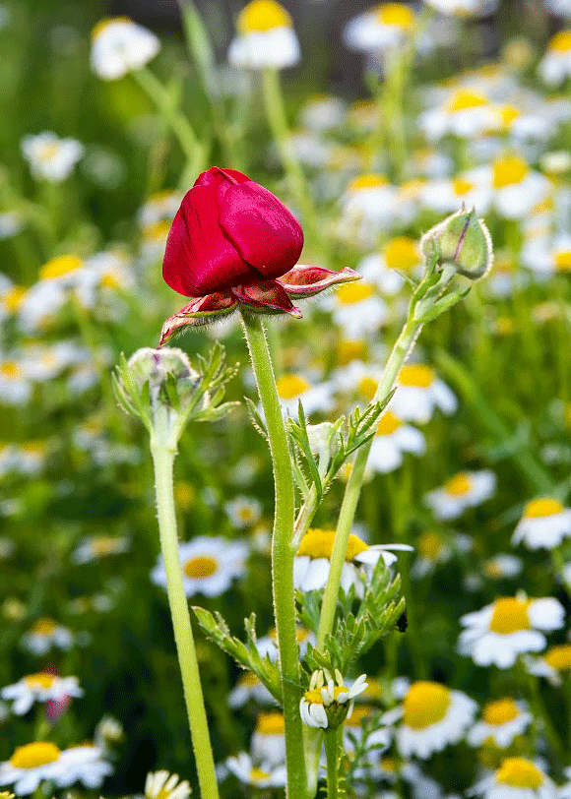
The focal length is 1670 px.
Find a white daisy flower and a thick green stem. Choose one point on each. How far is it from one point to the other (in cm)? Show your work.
White daisy flower: pixel (351, 566), depth ≈ 37.8 cm
Thick green stem: pixel (358, 481), depth ≈ 34.3 cm
Difference in the image plane ≈ 2.1 cm
Depth difference = 37.8 - 34.3 = 3.5 cm
Straight-line distance = √(difference in the image plane² + depth difference²) = √(2.1² + 3.5²) = 4.1 cm
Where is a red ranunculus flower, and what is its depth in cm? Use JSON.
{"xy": [237, 253], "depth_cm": 30.2}
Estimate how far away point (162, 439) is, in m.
0.345
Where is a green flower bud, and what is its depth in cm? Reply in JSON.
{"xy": [461, 244], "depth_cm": 34.0}
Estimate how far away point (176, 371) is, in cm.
34.7
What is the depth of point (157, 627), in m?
0.561
